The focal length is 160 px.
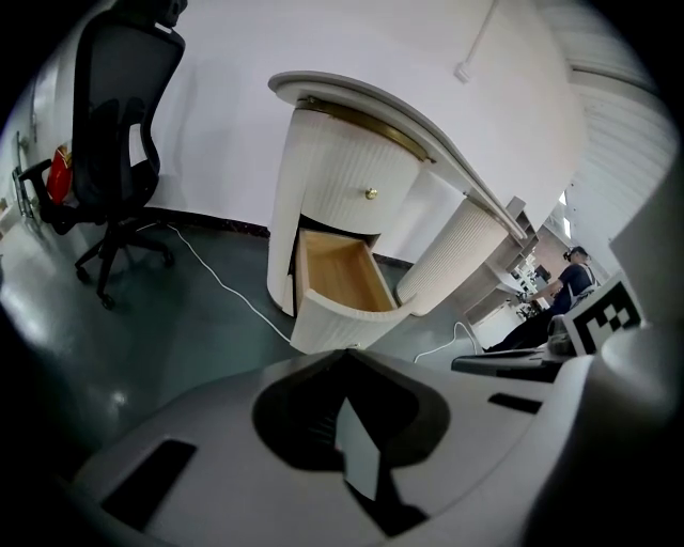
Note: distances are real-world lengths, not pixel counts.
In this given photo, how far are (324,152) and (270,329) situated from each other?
612mm

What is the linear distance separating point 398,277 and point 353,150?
967 mm

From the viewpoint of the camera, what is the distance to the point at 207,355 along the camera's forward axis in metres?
0.43

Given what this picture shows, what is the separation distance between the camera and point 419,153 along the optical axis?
0.28m

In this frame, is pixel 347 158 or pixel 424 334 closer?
pixel 347 158

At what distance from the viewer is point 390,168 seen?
0.28m

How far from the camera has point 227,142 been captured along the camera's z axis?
1.706 ft

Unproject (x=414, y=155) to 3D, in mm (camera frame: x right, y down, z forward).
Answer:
(152, -253, 280)

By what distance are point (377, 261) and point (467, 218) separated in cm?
64.2

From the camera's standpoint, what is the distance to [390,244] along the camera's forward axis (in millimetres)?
1036

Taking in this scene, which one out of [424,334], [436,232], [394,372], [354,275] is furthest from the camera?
[436,232]

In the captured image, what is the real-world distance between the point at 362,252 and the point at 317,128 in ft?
1.16

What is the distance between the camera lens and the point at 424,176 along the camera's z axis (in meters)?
0.73

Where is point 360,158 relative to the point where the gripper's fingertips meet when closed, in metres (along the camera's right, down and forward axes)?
(0.026, -0.272, 0.155)

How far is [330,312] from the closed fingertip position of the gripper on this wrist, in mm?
119

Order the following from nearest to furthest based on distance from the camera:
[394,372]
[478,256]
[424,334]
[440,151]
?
[394,372] < [440,151] < [478,256] < [424,334]

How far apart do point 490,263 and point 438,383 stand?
1418mm

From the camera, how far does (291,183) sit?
336mm

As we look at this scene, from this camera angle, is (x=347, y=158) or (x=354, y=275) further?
(x=354, y=275)

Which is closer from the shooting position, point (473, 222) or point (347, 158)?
point (347, 158)

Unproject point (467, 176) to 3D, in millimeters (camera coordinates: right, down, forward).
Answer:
(299, -234, 293)

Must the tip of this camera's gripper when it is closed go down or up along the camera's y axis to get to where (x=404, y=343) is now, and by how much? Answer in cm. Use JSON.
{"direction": "down", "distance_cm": 29.7}

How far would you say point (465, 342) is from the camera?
0.90 metres

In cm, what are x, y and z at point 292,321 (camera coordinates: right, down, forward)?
(-21.2, 19.8, 64.8)

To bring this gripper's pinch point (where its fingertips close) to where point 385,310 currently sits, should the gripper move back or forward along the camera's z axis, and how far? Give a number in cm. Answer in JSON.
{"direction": "forward", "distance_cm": 26.1}

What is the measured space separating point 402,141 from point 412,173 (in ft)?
0.29

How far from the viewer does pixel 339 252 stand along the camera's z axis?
1.755 feet
